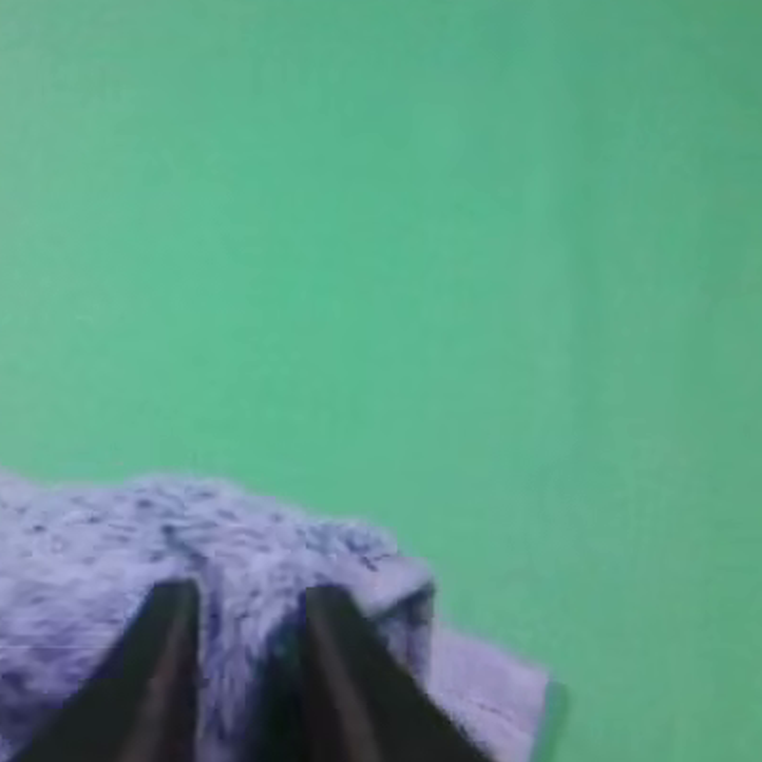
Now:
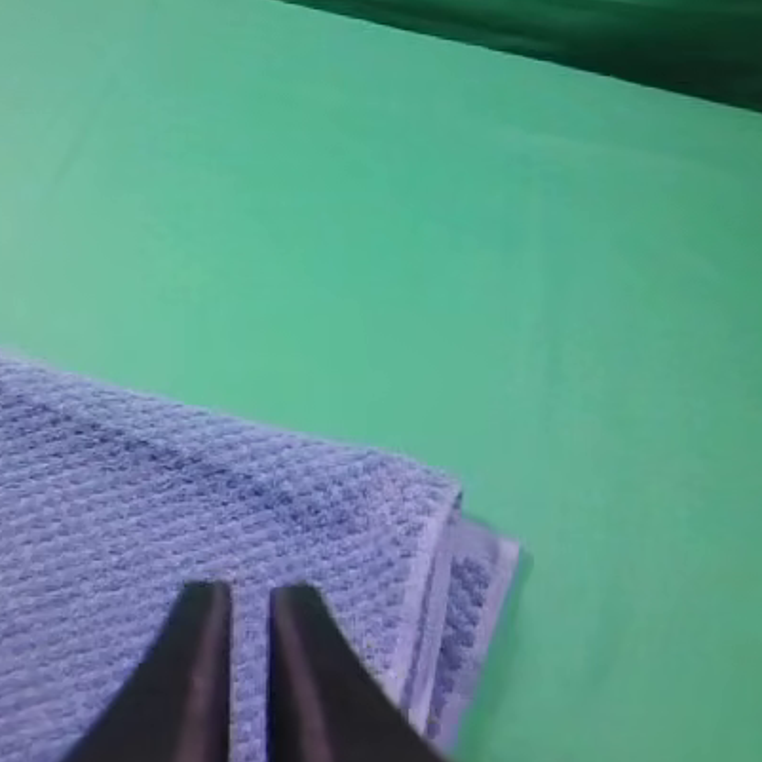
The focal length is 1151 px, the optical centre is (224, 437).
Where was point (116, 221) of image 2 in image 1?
out of view
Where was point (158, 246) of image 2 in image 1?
out of view
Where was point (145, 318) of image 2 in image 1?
out of view
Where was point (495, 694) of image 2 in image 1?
out of view
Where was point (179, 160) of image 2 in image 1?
out of view
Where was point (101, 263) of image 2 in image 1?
out of view
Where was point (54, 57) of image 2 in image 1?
out of view
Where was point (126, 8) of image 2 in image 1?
out of view
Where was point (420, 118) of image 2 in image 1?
out of view
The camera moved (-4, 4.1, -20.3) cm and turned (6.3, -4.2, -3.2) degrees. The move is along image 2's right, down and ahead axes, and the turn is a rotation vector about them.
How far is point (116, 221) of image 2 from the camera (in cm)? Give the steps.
In image 1: out of view, so can't triangulate
Estimated depth: about 59.0 cm
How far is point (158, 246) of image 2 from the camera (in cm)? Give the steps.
In image 1: out of view, so can't triangulate
Estimated depth: about 58.1 cm
